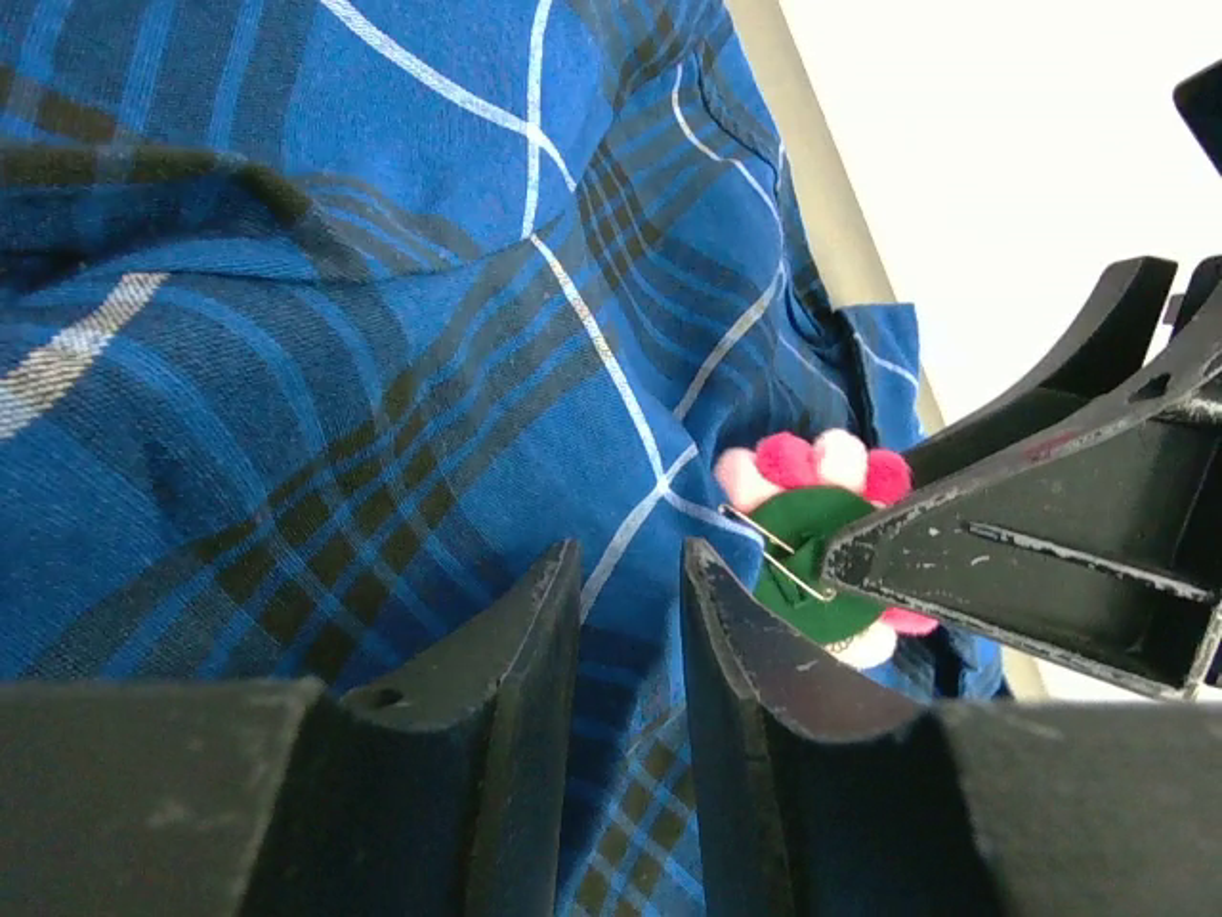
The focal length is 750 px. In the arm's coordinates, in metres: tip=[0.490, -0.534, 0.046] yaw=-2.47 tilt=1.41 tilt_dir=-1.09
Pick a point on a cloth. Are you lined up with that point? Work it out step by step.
Cloth: at (379, 281)
Going straight down, the gripper lands at: (613, 558)
Error right in the picture ≈ -0.067 m
Error up in the picture ≈ 0.021 m
Picture right, in the arm's axes = (cos(yaw), sin(yaw)) = (cos(-2.47), sin(-2.47)) = (-0.783, -0.622)
Picture up, in the arm's axes = (-sin(yaw), cos(yaw)) = (0.622, -0.783)
Move = error right × picture right + error up × picture up = -0.067 × (-0.783, -0.622) + 0.021 × (0.622, -0.783) = (0.066, 0.025) m
New position = tip + move = (0.490, -0.534) + (0.066, 0.025) = (0.556, -0.509) m
Distance to move = √(0.066² + 0.025²) = 0.071 m
Lined up (within 0.02 m)? 0.071 ≥ 0.02, so no
